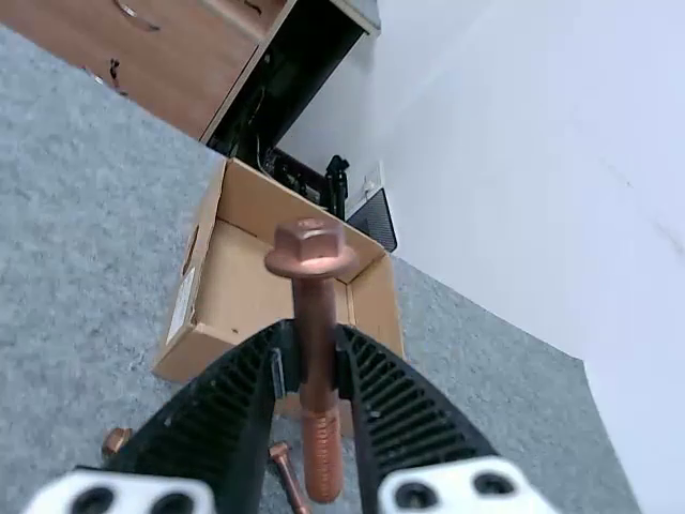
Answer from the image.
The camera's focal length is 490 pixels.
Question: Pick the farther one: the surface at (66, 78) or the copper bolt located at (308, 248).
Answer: surface at (66, 78)

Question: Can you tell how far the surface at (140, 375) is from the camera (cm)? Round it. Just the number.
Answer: 34

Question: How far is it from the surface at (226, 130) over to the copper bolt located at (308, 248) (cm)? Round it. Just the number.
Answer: 138

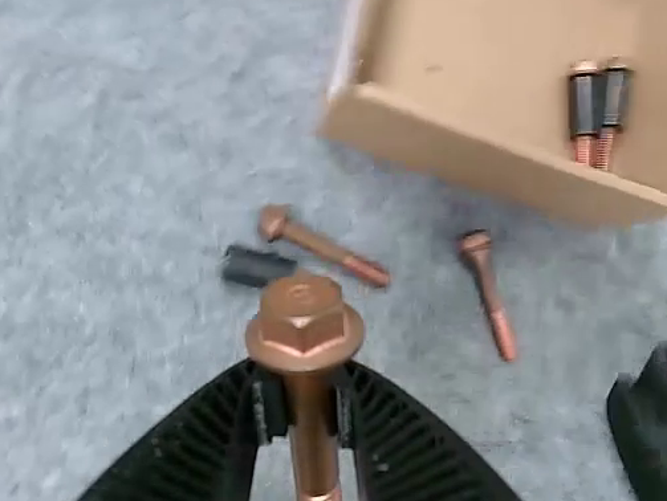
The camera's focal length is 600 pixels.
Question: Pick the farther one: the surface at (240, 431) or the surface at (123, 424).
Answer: surface at (123, 424)

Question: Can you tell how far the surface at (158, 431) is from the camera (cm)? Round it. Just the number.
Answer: 10

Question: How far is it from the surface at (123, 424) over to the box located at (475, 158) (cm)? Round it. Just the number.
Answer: 21

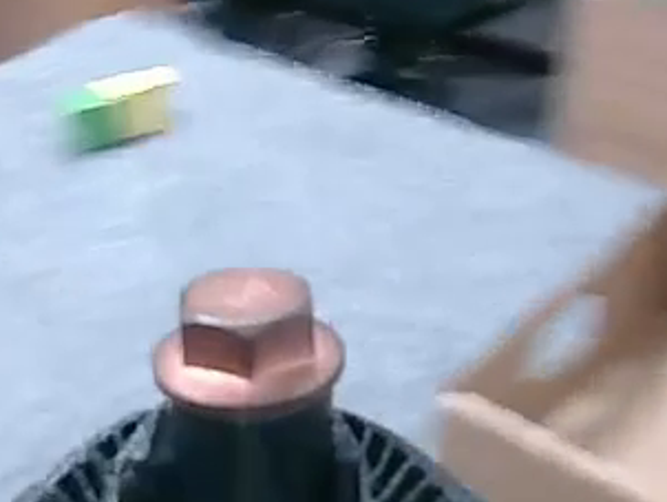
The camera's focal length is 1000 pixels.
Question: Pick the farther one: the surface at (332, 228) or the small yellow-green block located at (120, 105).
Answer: small yellow-green block located at (120, 105)

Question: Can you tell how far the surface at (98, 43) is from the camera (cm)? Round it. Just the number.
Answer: 75

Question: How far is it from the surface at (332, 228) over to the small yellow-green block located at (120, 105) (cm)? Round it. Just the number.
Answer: 18

